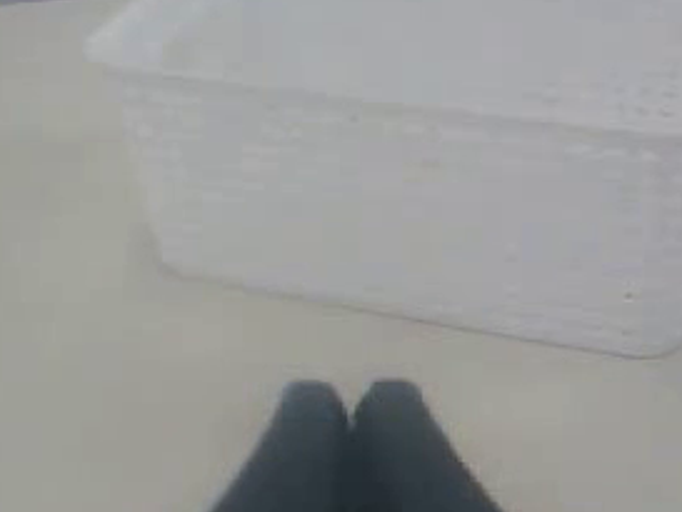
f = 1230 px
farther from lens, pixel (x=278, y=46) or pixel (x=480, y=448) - pixel (x=278, y=46)
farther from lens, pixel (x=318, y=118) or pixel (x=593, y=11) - pixel (x=593, y=11)
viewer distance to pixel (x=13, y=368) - 424 millimeters
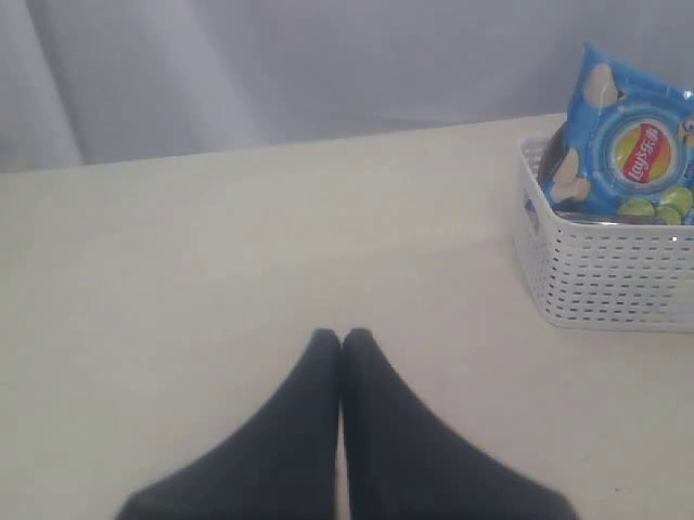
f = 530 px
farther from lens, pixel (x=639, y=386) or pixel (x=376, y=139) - pixel (x=376, y=139)
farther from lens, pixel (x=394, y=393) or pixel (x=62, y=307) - pixel (x=62, y=307)
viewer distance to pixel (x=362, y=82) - 683 millimeters
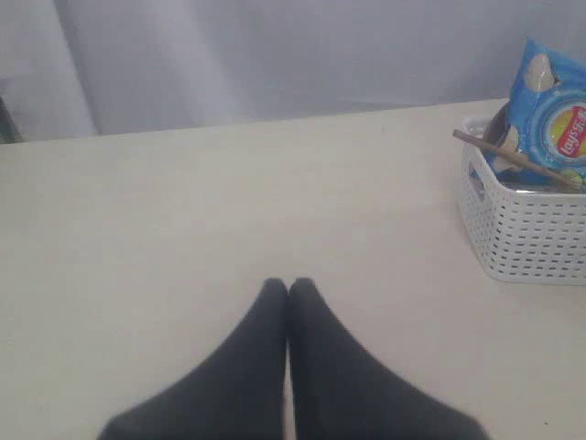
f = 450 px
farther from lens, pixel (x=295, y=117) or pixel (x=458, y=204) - pixel (x=295, y=117)
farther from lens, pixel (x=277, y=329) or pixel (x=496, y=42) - pixel (x=496, y=42)
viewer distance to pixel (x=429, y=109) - 721 millimeters
